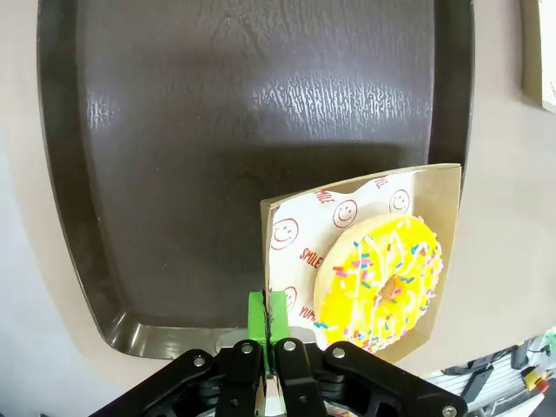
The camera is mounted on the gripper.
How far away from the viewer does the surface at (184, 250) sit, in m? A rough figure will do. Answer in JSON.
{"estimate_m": 0.23}

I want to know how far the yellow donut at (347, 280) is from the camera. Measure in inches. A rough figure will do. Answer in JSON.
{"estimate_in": 6}

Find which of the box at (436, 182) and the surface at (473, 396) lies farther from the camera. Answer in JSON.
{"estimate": "surface at (473, 396)"}

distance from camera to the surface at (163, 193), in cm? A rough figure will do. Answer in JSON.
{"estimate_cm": 21}

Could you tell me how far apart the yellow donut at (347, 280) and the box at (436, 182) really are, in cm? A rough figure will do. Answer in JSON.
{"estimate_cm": 8}

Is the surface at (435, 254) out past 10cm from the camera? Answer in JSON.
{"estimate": true}

